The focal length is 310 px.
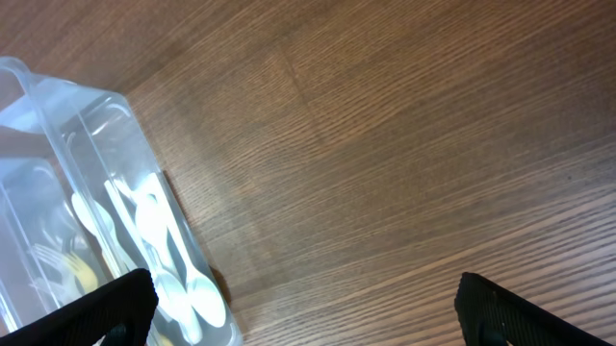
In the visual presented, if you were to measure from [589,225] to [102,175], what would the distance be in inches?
17.23

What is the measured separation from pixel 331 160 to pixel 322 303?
13.0 centimetres

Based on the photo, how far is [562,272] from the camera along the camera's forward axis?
8.97 inches

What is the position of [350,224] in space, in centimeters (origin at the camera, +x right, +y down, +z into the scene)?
(3.9, 4.5, 26.7)

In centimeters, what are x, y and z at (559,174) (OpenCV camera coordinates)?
(18.2, 0.2, 22.1)

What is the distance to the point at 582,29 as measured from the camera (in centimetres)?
20.8

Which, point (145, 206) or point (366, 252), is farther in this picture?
point (145, 206)

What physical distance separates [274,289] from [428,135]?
7.67 inches

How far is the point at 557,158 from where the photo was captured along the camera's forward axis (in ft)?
0.723

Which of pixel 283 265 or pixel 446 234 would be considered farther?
pixel 283 265

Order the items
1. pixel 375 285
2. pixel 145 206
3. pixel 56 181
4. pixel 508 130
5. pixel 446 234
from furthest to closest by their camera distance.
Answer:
pixel 56 181, pixel 145 206, pixel 375 285, pixel 446 234, pixel 508 130

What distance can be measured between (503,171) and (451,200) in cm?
4.2

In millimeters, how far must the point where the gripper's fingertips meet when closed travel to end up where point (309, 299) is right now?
208

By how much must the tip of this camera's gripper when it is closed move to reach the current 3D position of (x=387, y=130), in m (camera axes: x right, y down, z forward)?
(0.066, -0.068, 0.155)

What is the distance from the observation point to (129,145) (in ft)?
1.052

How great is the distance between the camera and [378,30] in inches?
9.58

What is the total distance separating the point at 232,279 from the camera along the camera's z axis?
0.306 meters

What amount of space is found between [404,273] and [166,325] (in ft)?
0.836

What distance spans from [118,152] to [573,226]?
1.332ft

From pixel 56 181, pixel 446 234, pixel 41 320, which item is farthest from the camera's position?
pixel 56 181

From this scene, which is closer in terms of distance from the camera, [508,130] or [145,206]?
[508,130]

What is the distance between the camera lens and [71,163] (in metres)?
0.346

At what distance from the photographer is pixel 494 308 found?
77mm

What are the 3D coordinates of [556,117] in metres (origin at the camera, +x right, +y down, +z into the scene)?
(0.177, -0.038, 0.218)

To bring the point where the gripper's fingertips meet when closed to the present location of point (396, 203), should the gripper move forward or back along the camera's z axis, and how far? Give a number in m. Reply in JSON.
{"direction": "forward", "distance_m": 0.160}

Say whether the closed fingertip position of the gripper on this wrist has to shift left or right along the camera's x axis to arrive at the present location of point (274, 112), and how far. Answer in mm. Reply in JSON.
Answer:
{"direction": "left", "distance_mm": 27}

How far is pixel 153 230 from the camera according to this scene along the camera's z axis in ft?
1.056
